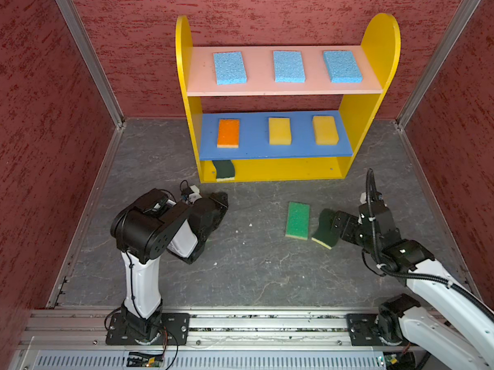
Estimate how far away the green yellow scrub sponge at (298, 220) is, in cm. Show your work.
Physical size ≈ 11.6 cm
Endpoints: (296, 238), (300, 203)
Size in the image = √((300 − 296)² + (238 − 203)²) = 35 px
Focal length ≈ 300 px
Distance from the camera = focal length × physical size / size in the image = 300 × 11.6 / 35 = 99.4 cm
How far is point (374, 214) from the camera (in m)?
0.636
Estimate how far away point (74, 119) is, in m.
0.973
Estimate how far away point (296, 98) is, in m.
1.185
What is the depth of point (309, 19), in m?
0.924
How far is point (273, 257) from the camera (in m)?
0.881
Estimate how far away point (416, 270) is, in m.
0.557
